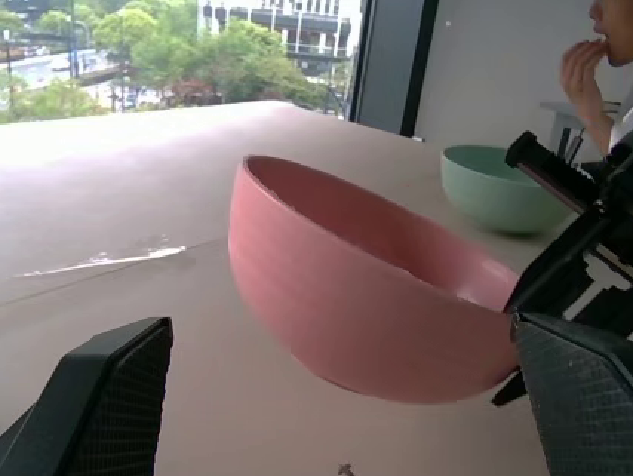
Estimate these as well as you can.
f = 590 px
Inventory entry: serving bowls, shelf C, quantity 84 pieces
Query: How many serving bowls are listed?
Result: The inventory lists 84 pieces.
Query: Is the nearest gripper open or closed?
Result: The nearest gripper is open.
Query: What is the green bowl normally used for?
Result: It is normally used for holding or serving food.
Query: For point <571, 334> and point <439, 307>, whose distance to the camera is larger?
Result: point <439, 307>
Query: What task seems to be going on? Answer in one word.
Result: Lifting
